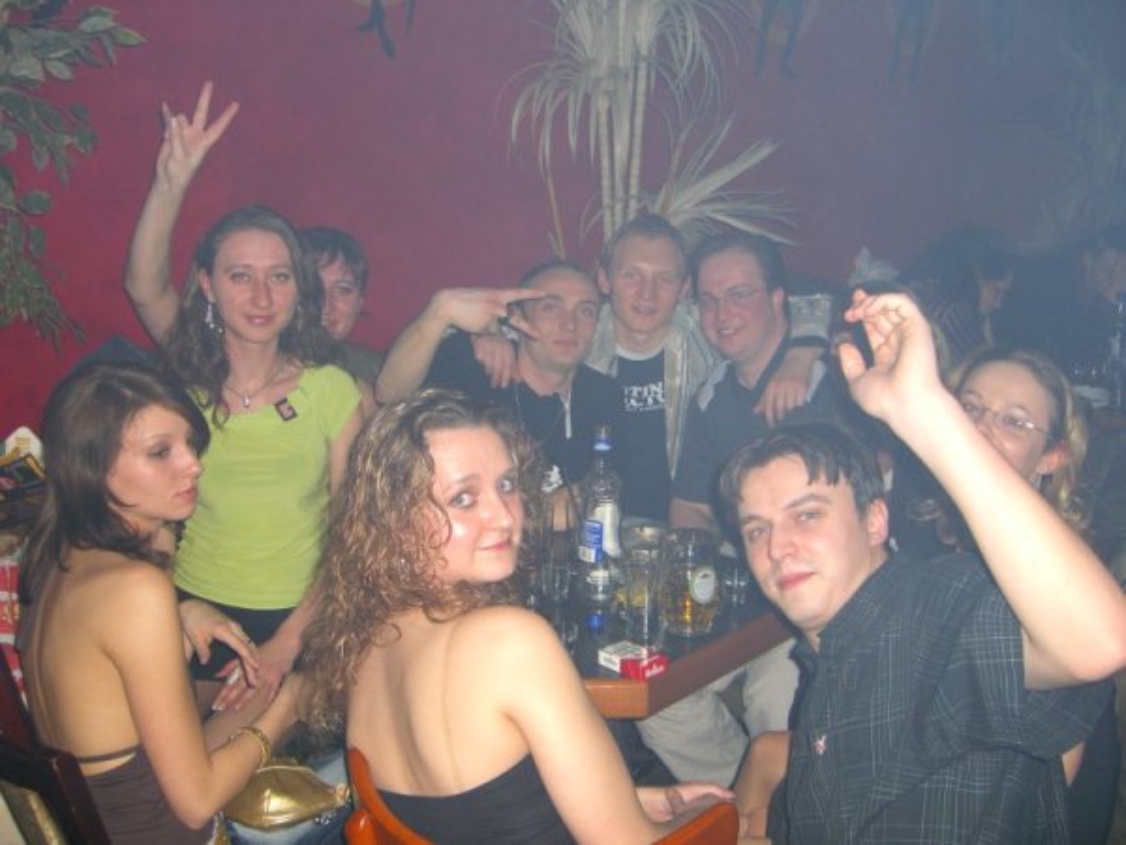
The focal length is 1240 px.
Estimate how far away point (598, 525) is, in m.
2.08
